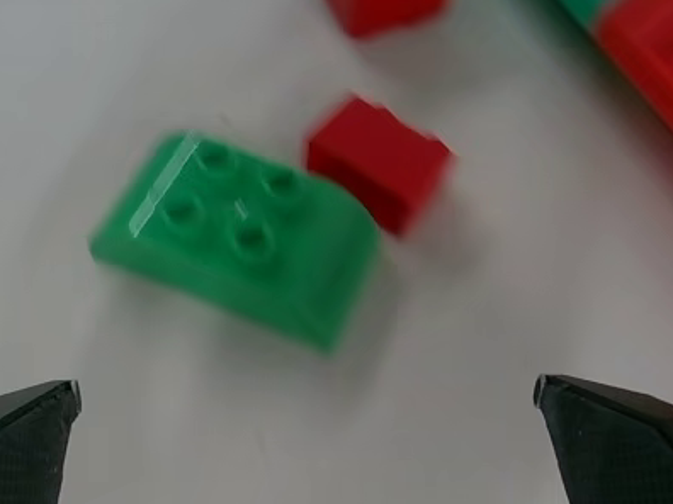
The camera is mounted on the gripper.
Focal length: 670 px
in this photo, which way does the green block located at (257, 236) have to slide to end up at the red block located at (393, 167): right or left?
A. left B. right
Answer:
B
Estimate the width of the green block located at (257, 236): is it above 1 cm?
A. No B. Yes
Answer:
B
